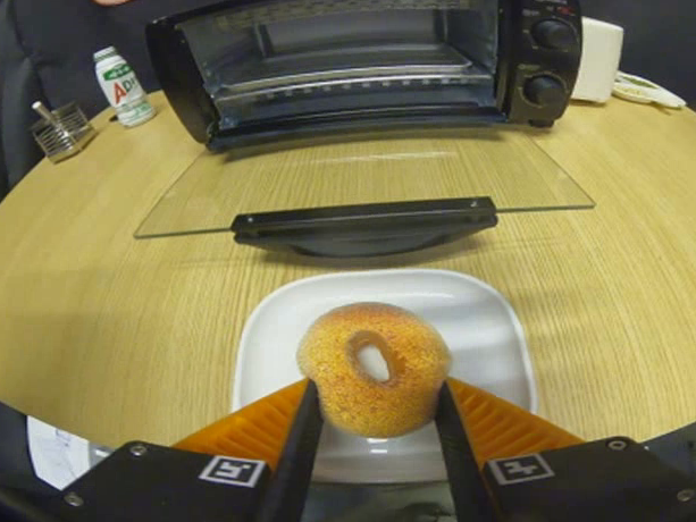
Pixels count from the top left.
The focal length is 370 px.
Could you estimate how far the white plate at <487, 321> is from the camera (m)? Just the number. 0.19
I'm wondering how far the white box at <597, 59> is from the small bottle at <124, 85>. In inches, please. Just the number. 28
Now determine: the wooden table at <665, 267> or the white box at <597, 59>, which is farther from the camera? white box
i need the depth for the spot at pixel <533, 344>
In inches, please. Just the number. 7
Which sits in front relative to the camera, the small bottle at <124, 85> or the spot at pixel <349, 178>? spot at pixel <349, 178>
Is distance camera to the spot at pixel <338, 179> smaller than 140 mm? no
